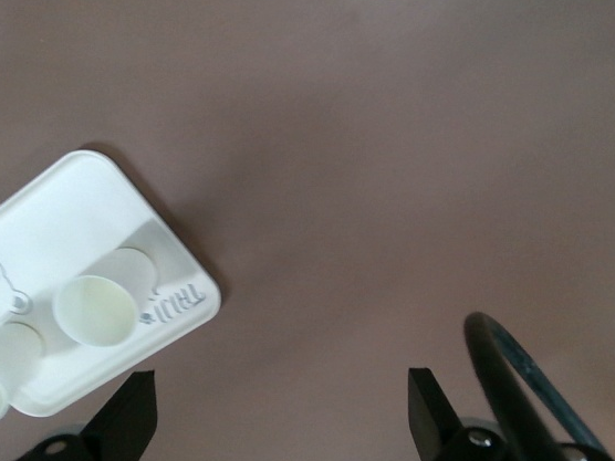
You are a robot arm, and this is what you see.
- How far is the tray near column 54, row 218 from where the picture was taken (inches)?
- approx. 17.2 in
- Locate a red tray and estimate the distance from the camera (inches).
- red tray not visible
